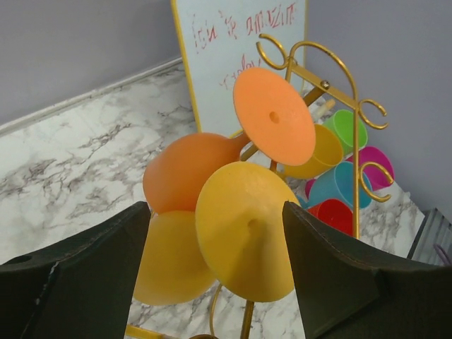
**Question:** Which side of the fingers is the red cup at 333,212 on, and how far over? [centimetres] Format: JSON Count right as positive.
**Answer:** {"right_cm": 18}

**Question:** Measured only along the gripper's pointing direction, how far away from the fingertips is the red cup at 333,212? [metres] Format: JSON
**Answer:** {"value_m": 0.16}

